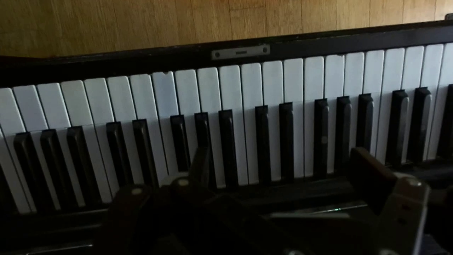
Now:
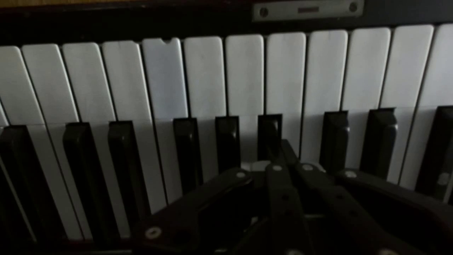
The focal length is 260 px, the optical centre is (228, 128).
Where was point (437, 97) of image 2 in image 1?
[313, 95]
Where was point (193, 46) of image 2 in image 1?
[180, 75]
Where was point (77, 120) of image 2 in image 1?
[113, 120]
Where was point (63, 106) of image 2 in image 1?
[105, 113]
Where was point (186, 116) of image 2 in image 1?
[177, 114]
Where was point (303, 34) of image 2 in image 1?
[238, 66]
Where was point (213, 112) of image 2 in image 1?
[193, 111]
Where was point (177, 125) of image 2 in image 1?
[172, 119]
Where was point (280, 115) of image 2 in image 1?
[231, 110]
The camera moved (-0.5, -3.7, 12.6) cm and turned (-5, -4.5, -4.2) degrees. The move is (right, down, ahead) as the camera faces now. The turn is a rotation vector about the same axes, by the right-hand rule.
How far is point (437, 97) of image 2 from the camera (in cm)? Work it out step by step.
Match in image 1: (313, 95)
Lens distortion: small
Corrected for the turn = (313, 95) rotated by (5, 4.5, 4.2) degrees = (341, 78)
Parallax in x = 341 − 437 = -96 px
Pixels from centre = 341 − 228 = 113 px
Depth = (focal length × move right − pixels from centre × move ahead) / parallax = (260 × (-0.5) − 113 × 12.6) / (-96) = (-130 − 1423.8) / (-96) = -1553.8 / (-96) = 16.2 cm
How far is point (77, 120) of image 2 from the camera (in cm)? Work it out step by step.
Match in image 1: (113, 120)
Lens distortion: small
Corrected for the turn = (113, 120) rotated by (5, 4.5, 4.2) degrees = (138, 90)
Parallax in x = 138 − 77 = 61 px
Pixels from centre = 138 − 228 = -90 px
Depth = (focal length × move right − pixels from centre × move ahead) / parallax = (260 × (-0.5) − (-90) × 12.6) / 61 = (-130 − (-1134)) / 61 = 1004 / 61 = 16.5 cm
